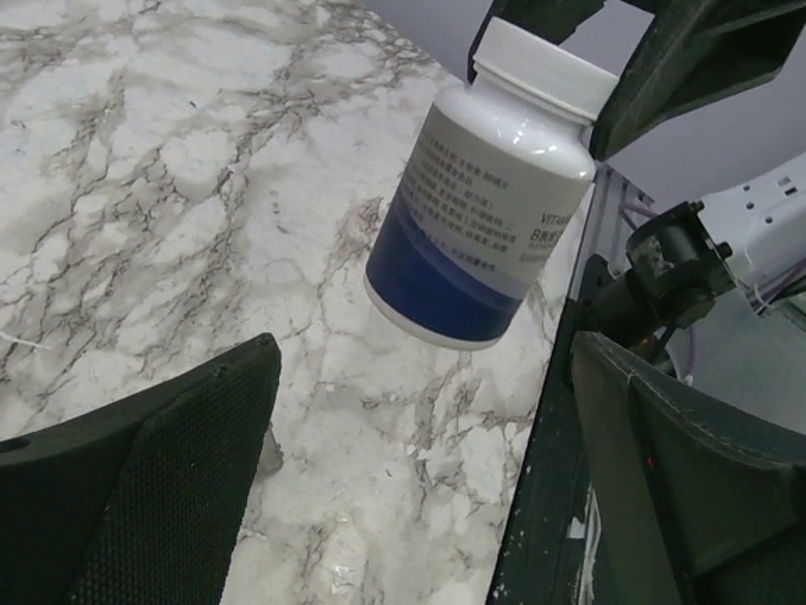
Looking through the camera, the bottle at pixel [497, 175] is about 0.14m away.
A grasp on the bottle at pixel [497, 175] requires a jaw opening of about 0.05m.
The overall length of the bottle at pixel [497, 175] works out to 0.08m.
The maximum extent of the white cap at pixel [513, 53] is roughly 0.03m.
